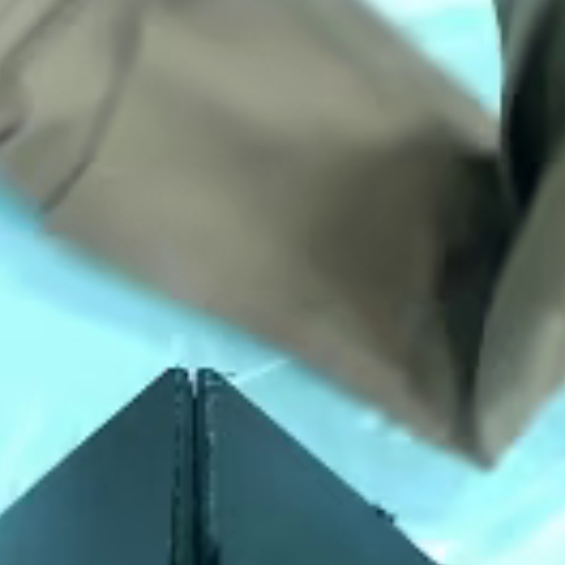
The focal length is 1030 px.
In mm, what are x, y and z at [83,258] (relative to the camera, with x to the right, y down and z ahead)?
(-71, -8, 364)

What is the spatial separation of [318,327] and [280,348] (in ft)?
0.067

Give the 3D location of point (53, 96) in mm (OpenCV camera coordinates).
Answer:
(-81, -66, 357)

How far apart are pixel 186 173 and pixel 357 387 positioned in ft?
0.398

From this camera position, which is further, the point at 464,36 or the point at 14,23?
the point at 464,36

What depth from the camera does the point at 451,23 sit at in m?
0.486

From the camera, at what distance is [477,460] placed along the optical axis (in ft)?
1.613

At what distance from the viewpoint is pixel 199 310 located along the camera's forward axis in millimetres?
394

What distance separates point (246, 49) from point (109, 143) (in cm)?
7.6

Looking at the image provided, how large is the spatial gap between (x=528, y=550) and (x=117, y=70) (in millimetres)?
309

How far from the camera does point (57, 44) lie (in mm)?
360

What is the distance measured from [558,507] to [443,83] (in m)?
0.221

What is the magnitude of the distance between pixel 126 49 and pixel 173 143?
39 mm

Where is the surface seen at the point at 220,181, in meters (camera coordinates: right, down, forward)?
(-0.024, -0.039, 0.400)

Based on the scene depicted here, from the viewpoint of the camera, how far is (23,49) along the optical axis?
0.351 metres

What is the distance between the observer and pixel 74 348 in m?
0.361

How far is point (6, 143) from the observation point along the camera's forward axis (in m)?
0.345

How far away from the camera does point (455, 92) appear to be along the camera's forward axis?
477 millimetres

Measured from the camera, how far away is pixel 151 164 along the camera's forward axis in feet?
1.253
